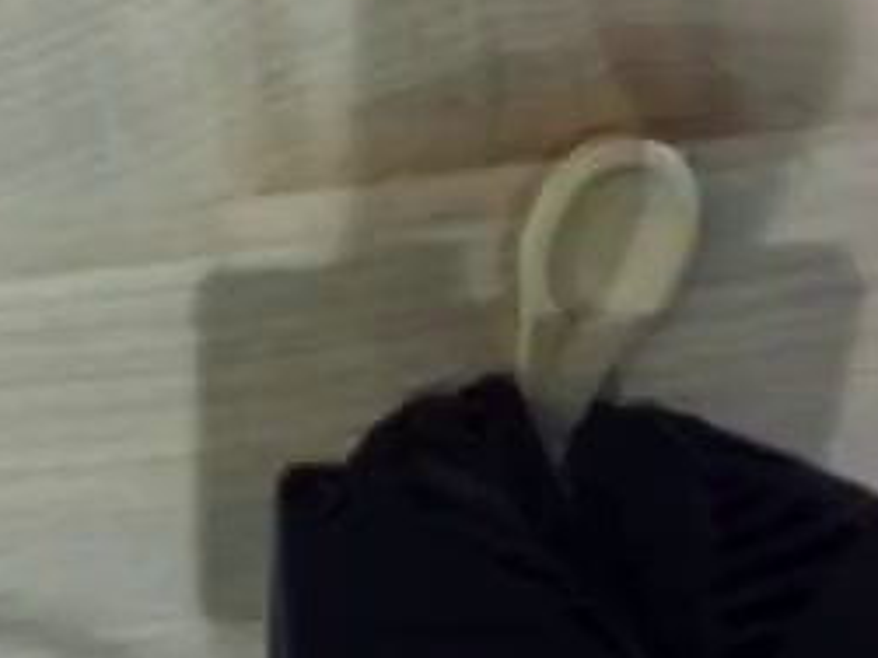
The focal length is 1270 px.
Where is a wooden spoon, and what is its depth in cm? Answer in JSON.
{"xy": [596, 278], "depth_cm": 18.9}
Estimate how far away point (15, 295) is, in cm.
19.8
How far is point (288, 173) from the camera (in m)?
0.19
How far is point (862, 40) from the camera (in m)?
0.19
